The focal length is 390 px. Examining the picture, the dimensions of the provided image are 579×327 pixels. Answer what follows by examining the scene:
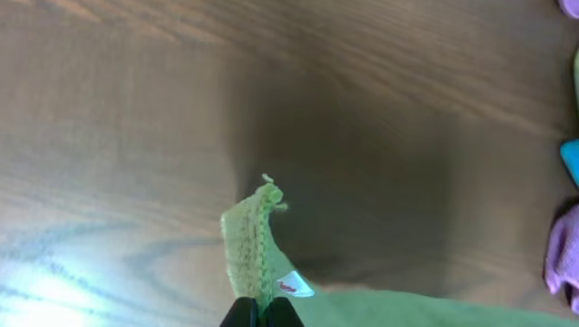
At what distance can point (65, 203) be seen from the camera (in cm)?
33.1

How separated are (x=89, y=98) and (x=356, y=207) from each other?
0.950ft

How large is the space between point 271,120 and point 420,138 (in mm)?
178

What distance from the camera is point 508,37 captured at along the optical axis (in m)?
0.511

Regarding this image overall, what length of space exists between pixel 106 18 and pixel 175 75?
0.082 meters

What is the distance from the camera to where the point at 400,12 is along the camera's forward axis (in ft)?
1.520

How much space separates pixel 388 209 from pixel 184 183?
0.733 ft

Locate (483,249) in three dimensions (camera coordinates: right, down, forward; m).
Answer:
(0.229, 0.102, 0.470)

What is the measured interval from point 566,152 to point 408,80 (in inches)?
9.14

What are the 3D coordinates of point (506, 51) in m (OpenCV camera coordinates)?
(0.269, -0.139, 0.508)

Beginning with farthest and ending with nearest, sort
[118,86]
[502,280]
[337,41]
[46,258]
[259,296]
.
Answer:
1. [502,280]
2. [337,41]
3. [118,86]
4. [46,258]
5. [259,296]

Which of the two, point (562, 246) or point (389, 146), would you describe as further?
point (562, 246)

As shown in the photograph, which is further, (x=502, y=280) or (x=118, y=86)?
(x=502, y=280)

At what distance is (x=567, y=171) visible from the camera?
522 millimetres

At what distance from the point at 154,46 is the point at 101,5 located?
0.202ft

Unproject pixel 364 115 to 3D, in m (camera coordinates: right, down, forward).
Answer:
(0.082, -0.052, 0.436)

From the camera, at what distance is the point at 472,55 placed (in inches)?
19.31

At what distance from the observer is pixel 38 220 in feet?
1.059

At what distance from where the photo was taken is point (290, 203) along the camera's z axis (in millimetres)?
399

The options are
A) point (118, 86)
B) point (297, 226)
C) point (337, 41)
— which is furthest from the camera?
point (337, 41)

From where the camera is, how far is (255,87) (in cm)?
39.9

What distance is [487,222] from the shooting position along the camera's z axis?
475 mm

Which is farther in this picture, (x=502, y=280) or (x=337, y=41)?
(x=502, y=280)
